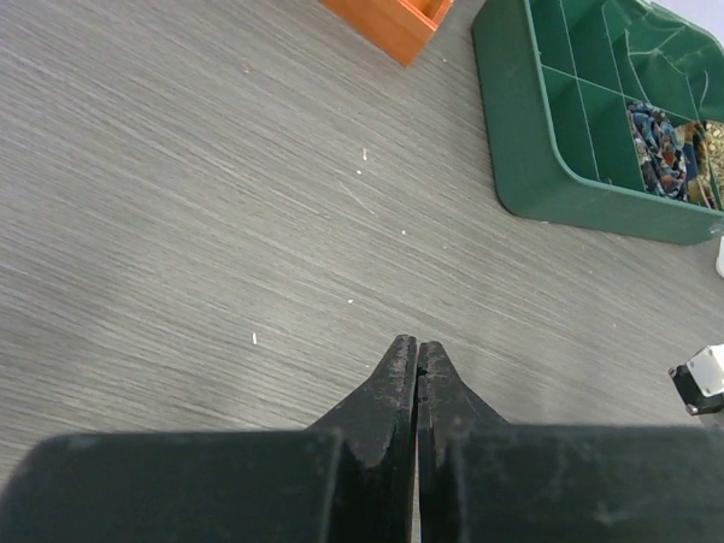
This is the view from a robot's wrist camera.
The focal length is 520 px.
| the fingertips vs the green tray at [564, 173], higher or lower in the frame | lower |
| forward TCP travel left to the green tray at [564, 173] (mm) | 229 |
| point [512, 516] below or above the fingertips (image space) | below |
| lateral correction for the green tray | right |
